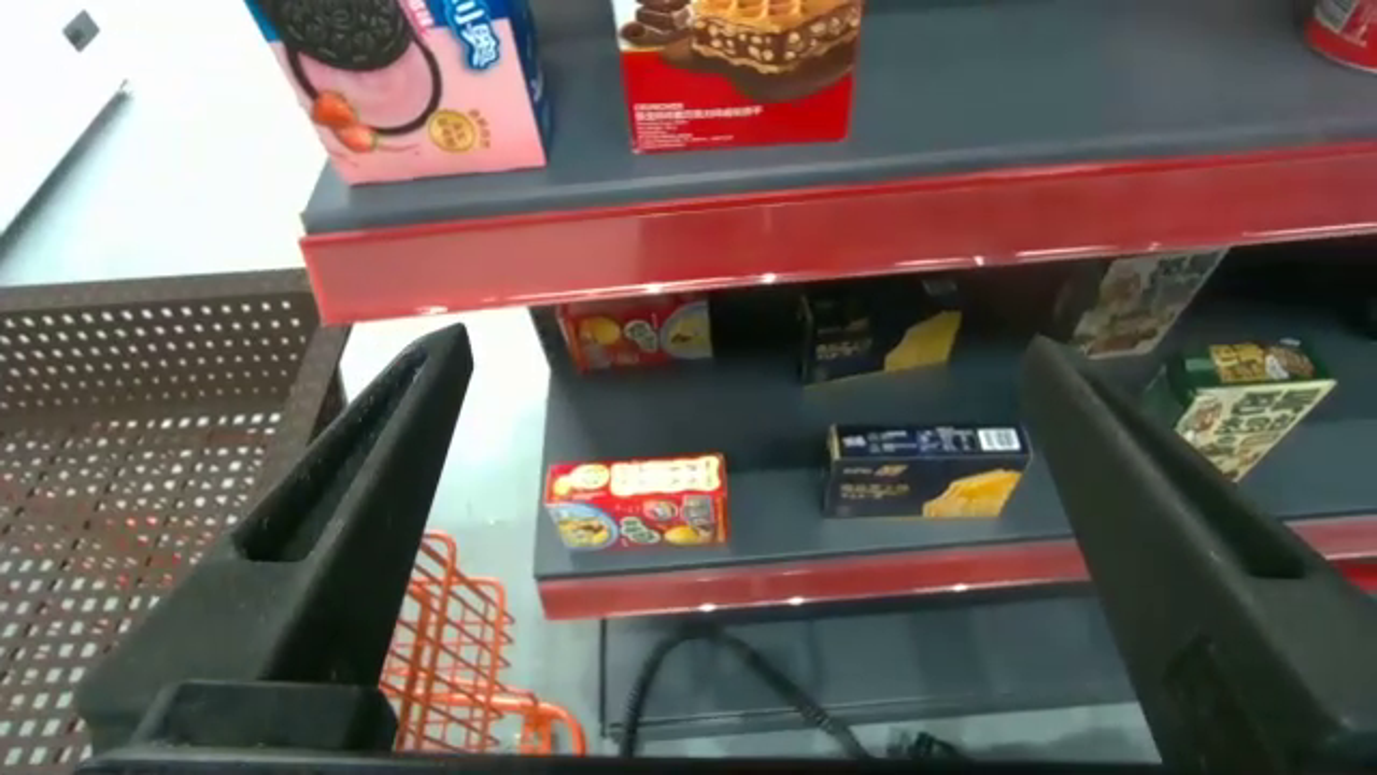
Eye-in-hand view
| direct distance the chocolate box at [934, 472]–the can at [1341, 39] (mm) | 391 |
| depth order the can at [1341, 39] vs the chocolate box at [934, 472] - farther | chocolate box |
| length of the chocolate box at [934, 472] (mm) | 166 |
